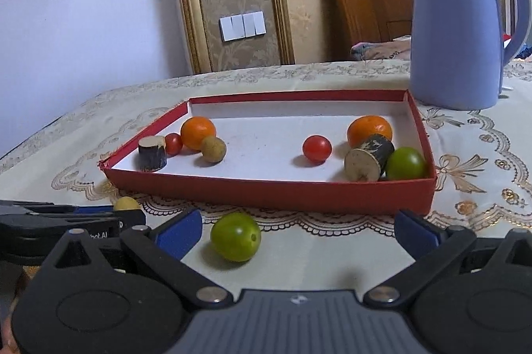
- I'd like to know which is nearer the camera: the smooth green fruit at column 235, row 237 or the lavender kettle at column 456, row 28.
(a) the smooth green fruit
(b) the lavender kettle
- (a)
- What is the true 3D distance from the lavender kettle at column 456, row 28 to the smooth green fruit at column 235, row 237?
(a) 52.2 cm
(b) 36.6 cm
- (b)
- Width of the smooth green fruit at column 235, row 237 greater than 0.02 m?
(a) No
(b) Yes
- (b)
